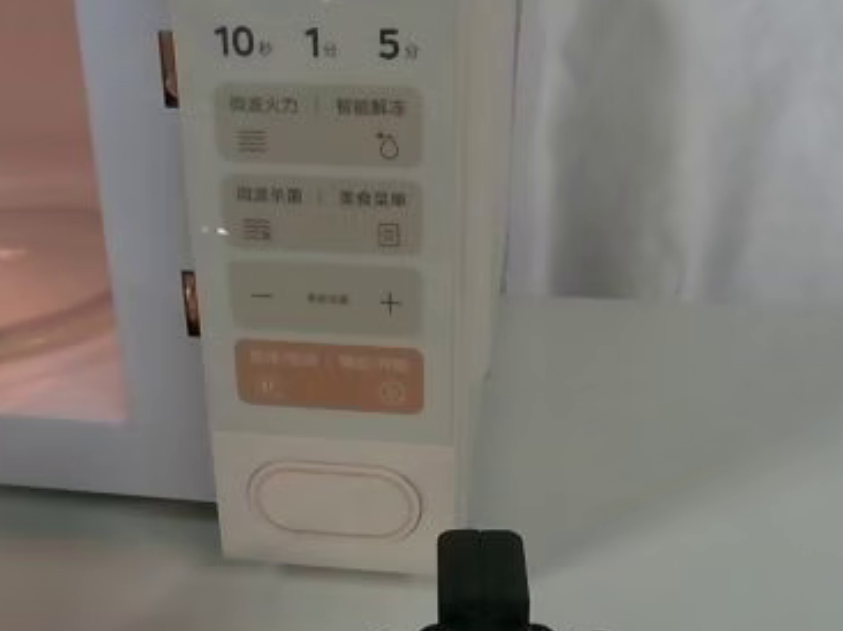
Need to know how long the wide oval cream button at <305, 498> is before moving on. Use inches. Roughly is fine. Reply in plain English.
The span of the wide oval cream button at <305, 498> along its longest direction is 2 inches.
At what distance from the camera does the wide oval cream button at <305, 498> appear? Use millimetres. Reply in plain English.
The wide oval cream button at <305, 498> sits 298 millimetres from the camera.
